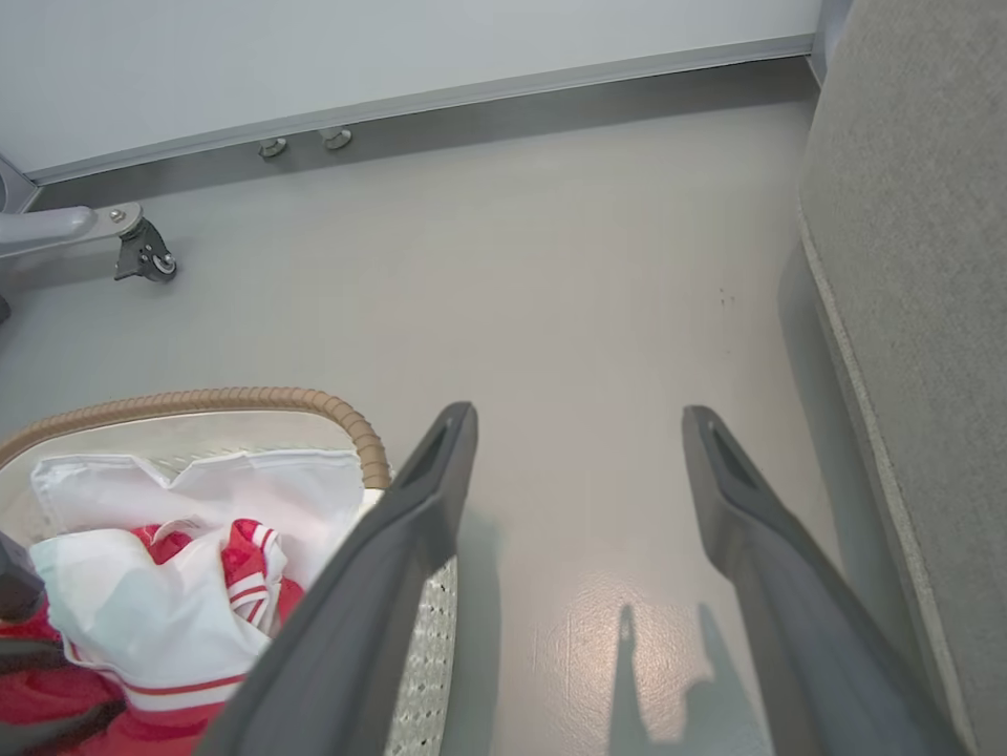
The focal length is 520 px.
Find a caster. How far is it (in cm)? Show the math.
Pixel: (142, 253)
Edges: (145, 278), (148, 220)
Apparent size = sqrt((148 - 145)**2 + (278 - 220)**2) = 58 px
Real size ~ 6.4 cm
Depth = focal length * real size / apparent size = 520 * 6.4 / 58 = 57.4 cm
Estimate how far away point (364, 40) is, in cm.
49.0
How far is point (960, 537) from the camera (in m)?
0.183
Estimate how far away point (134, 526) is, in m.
0.324
